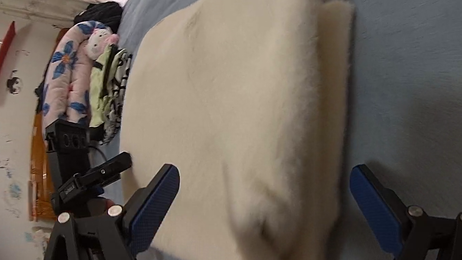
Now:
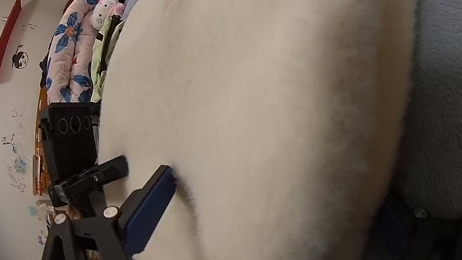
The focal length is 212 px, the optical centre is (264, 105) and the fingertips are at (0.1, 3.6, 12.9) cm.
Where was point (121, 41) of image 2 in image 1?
[136, 63]
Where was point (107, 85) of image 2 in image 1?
[126, 103]
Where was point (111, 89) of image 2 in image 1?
[129, 107]
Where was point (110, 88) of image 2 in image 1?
[129, 106]
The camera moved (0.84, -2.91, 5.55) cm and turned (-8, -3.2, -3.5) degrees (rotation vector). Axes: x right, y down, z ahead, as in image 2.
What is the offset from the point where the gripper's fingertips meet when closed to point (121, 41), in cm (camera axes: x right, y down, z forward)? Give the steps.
Match in image 1: (136, 63)
Lens distortion: too large to triangulate
Depth ≈ 19.8 cm
Right of the camera ≈ -16.8 cm
Down from the camera ≈ -7.4 cm
Offset = (right, down, depth) − fingertips = (-16.8, -7.4, 19.8) − (0.1, 3.6, 12.9) = (-16.9, -11.0, 6.9) cm
If I closed now, would that point be between the fingertips? no
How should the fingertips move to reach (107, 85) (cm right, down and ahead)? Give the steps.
Match in image 1: (126, 103)
Lens distortion: too large to triangulate
Depth ≈ 18.7 cm
Right of the camera ≈ -17.4 cm
Down from the camera ≈ -2.2 cm
Offset = (right, down, depth) − fingertips = (-17.4, -2.2, 18.7) − (0.1, 3.6, 12.9) = (-17.5, -5.8, 5.8) cm
If I closed now, would that point be between the fingertips? no
